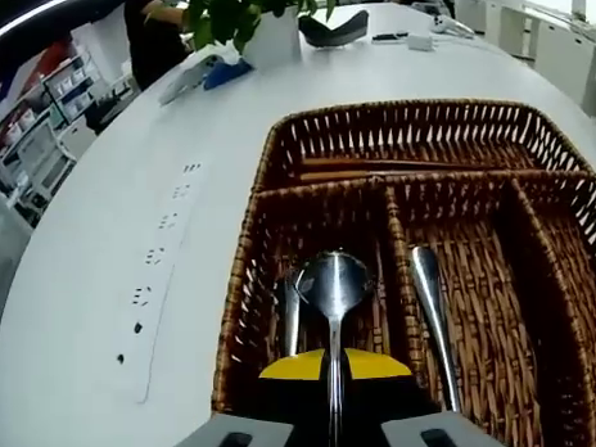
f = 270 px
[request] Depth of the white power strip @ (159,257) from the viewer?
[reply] ~0.228 m.
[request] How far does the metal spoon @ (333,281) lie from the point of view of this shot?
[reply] ~0.129 m.
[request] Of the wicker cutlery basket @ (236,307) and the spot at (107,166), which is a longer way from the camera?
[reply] The spot at (107,166).
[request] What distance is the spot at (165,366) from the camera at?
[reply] ~0.158 m.
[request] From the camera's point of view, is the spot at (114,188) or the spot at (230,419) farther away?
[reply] The spot at (114,188).
